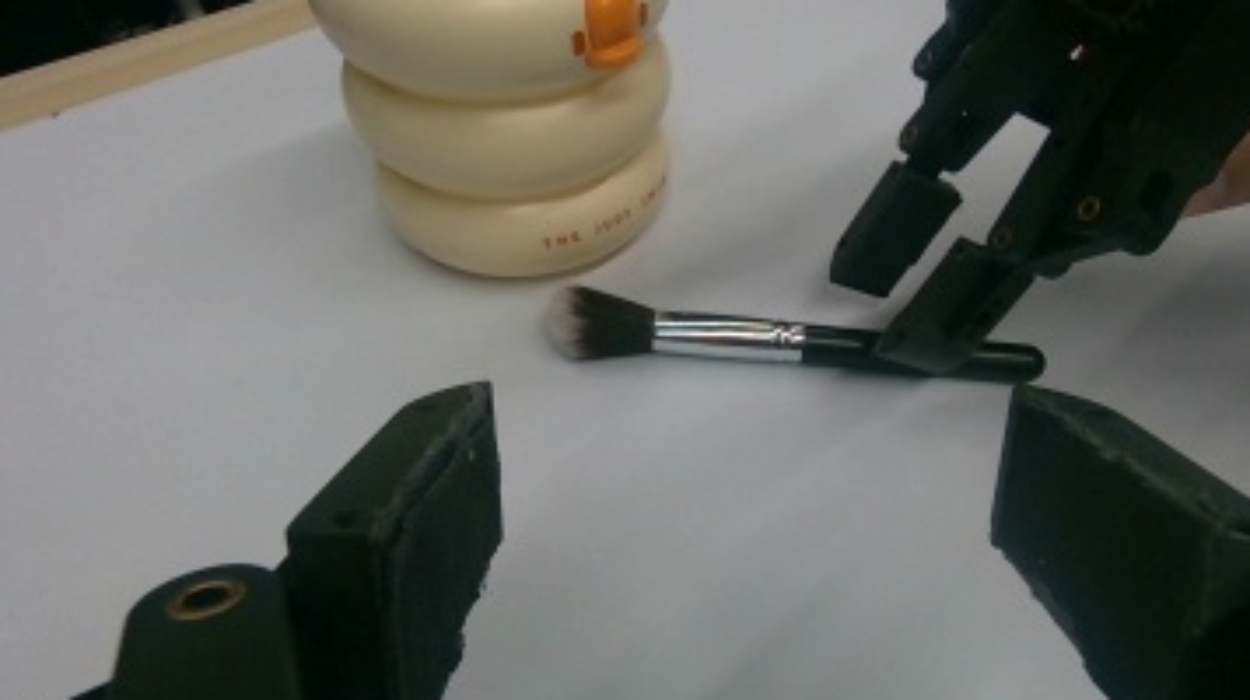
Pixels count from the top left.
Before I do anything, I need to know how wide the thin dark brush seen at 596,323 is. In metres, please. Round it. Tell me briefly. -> The true width of the thin dark brush seen at 596,323 is 0.02 m.
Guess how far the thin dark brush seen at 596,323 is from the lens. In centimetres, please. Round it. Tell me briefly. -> Along the camera's viewing axis, the thin dark brush seen at 596,323 is 23 cm out.
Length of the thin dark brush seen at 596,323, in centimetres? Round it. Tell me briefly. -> At full length, the thin dark brush seen at 596,323 measures close to 3 cm.
